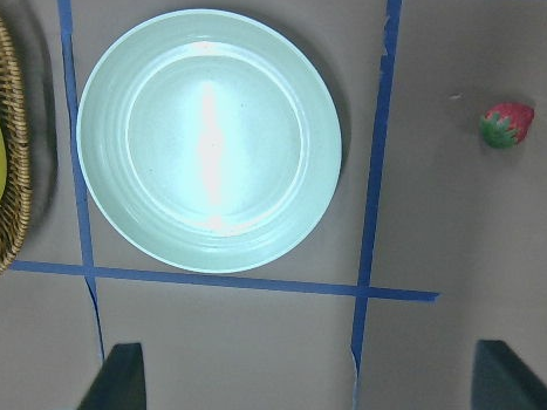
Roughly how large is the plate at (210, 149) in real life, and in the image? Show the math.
Actual size: about 19.6 cm
Edges: (208, 9), (208, 272)
Size in the image = 272 - 9 = 263 px
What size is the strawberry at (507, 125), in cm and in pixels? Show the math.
Actual size: about 3.1 cm
Edges: (507, 102), (507, 147)
Size in the image = 147 - 102 = 45 px
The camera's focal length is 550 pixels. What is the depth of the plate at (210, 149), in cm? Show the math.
Depth = focal length * actual size / size in the image = 550 * 19.6 / 263 = 41.0 cm
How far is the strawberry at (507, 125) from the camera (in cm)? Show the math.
Depth = focal length * actual size / size in the image = 550 * 3.1 / 45 = 37.9 cm
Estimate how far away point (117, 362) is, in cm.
12.9
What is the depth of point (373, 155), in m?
0.416
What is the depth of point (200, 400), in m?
0.519
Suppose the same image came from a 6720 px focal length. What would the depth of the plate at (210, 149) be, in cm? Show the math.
Depth = focal length * actual size / size in the image = 6720 * 19.6 / 263 = 500.8 cm
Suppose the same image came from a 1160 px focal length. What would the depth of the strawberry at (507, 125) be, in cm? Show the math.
Depth = focal length * actual size / size in the image = 1160 * 3.1 / 45 = 79.9 cm
